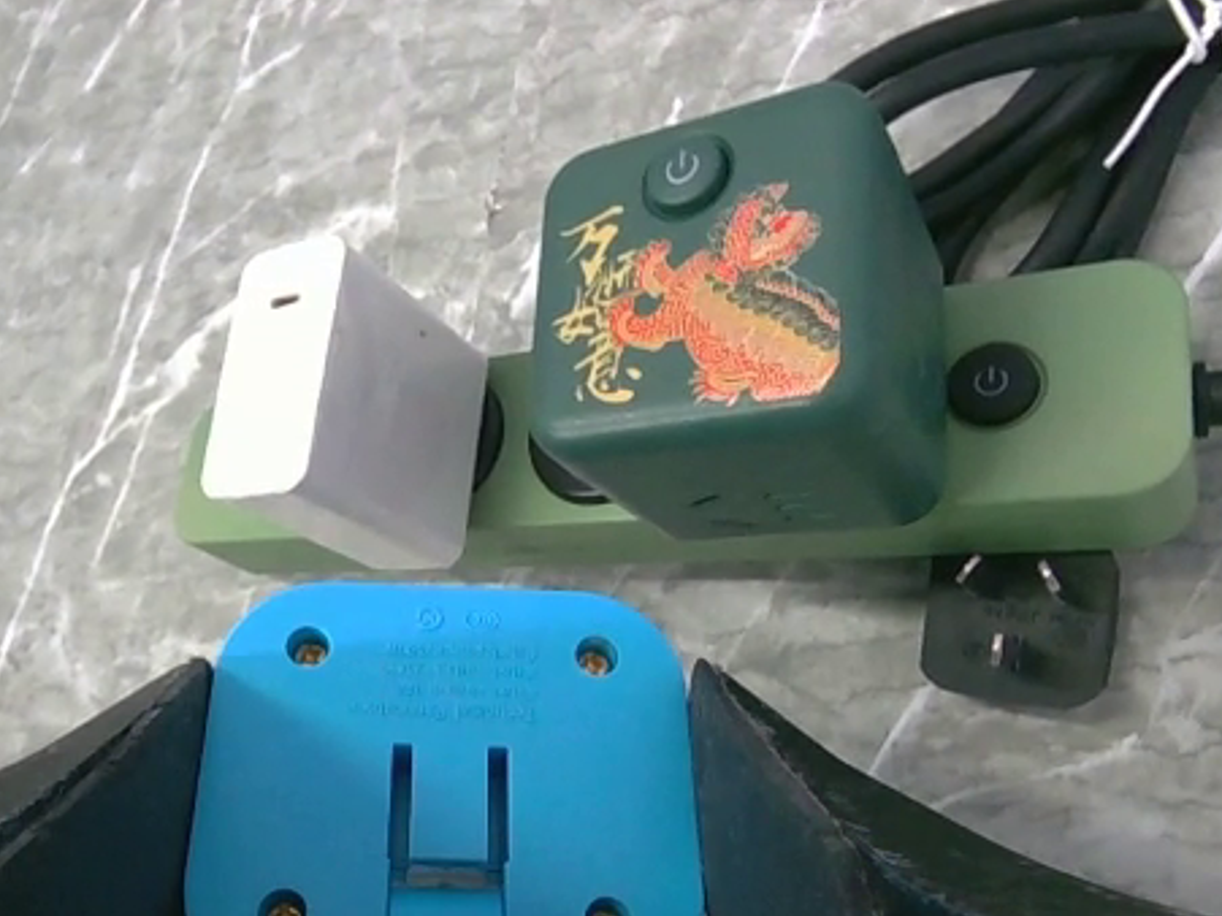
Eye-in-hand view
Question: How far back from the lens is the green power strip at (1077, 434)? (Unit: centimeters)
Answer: The camera is 18.4 cm from the green power strip at (1077, 434).

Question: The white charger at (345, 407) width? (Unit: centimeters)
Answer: I'd put it at 6.0 cm.

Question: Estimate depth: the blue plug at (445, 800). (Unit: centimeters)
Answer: Estimated at 13.3 cm.

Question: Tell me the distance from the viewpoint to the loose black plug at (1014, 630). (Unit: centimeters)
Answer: Depth: 21.0 cm.

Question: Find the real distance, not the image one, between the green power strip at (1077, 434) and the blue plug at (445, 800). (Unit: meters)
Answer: Best guess: 0.130 m.

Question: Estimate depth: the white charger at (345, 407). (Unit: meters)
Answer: About 0.210 m.

